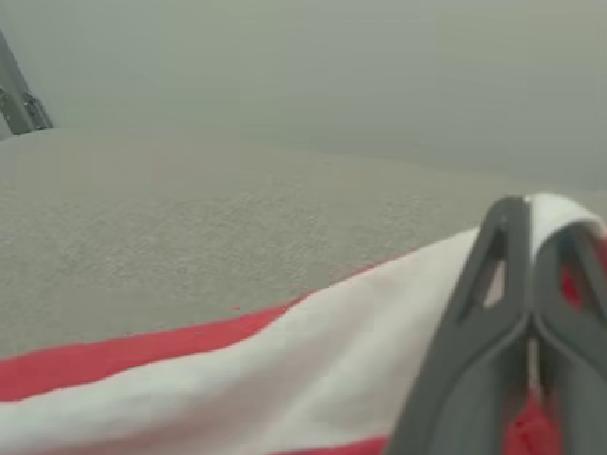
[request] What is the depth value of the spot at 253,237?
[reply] 445 mm
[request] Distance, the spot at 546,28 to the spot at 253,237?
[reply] 386 mm
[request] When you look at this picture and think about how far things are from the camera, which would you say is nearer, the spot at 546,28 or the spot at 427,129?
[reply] the spot at 546,28
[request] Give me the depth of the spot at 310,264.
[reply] 404 mm
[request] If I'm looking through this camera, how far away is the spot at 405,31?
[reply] 745 mm
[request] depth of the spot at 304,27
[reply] 828 mm
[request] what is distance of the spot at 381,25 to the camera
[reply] 759 mm
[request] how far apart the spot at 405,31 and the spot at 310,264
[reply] 427 mm
